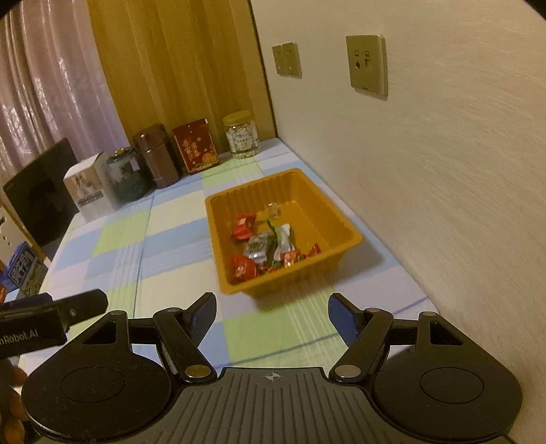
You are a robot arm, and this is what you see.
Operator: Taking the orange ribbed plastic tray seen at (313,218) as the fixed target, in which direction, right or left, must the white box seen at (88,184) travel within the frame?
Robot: right
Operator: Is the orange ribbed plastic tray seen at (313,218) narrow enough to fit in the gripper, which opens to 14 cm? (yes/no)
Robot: No
